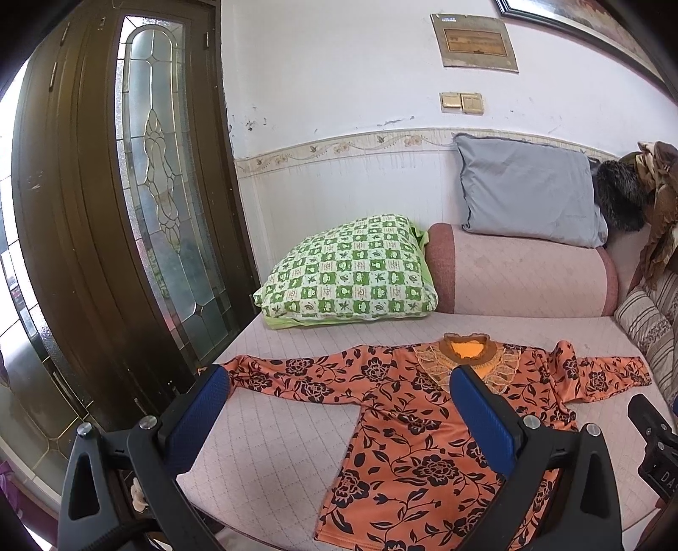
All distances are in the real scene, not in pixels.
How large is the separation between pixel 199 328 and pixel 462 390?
1.13m

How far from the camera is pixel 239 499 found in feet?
1.03

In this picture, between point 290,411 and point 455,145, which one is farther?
point 455,145

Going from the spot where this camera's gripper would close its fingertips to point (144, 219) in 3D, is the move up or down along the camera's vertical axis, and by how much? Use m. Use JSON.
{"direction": "up", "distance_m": 0.288}

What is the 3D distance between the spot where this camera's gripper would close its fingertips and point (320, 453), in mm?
377

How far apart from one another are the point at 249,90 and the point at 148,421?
1.43 m

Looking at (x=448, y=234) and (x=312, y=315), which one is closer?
(x=312, y=315)

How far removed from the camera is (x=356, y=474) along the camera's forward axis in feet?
1.12

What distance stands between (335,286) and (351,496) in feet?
1.74

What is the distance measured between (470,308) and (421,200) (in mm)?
480

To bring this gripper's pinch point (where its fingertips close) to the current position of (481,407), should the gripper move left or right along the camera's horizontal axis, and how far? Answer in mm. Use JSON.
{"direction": "right", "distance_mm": 52}

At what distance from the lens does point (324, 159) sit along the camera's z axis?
1034 millimetres

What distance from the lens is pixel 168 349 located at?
82.7 centimetres

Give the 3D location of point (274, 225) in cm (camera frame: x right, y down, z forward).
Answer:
(-32.6, -33.5, 127.7)

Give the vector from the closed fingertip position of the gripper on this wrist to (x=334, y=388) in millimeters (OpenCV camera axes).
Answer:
(-8, 178, 412)

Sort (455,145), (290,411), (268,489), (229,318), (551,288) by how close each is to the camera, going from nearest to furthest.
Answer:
1. (268,489)
2. (290,411)
3. (551,288)
4. (455,145)
5. (229,318)

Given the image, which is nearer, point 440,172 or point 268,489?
point 268,489

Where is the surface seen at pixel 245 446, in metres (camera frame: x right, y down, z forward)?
(-0.181, 0.303, 0.419)

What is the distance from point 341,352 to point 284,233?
2.719 ft

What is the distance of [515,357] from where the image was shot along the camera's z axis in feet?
1.73

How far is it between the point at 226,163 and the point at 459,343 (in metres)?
1.20

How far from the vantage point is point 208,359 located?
1049 mm

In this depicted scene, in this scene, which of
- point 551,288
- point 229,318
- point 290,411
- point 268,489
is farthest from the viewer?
point 229,318

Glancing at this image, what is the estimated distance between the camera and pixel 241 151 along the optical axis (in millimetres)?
1101

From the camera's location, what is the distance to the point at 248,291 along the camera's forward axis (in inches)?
51.11

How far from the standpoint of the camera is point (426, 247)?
88.1cm

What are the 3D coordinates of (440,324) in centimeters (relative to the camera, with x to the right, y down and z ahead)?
(30.6, 10.0, 72.7)
